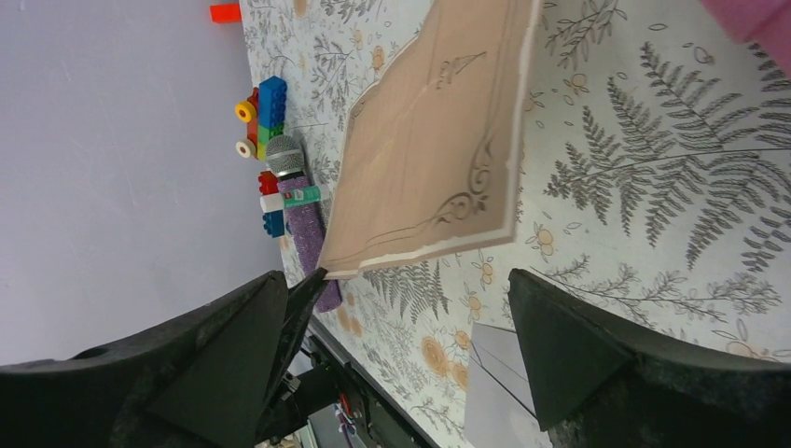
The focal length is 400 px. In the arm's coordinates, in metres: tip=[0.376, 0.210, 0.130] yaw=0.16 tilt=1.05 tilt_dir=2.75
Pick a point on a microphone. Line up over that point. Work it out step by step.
Microphone: at (284, 149)
Going straight down, the gripper lands at: (594, 209)
Offset right in the picture ~ -0.397 m
Offset up in the picture ~ -0.031 m, ignoring height (the point only appears above the landing spot because of the viewpoint)
Picture right, in the arm's axes = (cos(yaw), sin(yaw)) = (cos(0.16), sin(0.16)) = (0.987, 0.159)
Picture up, in the arm's axes = (-sin(yaw), cos(yaw)) = (-0.159, 0.987)
Move = offset right * picture right + offset up * picture up = -0.397 * (0.987, 0.159) + (-0.031) * (-0.159, 0.987) = (-0.387, -0.094) m
New position = tip + move = (0.376, 0.210) + (-0.387, -0.094) = (-0.011, 0.116) m
Length of the move = sqrt((-0.387)**2 + (-0.094)**2) = 0.398 m
Already lined up (within 0.02 m)? 0.398 >= 0.02, so no
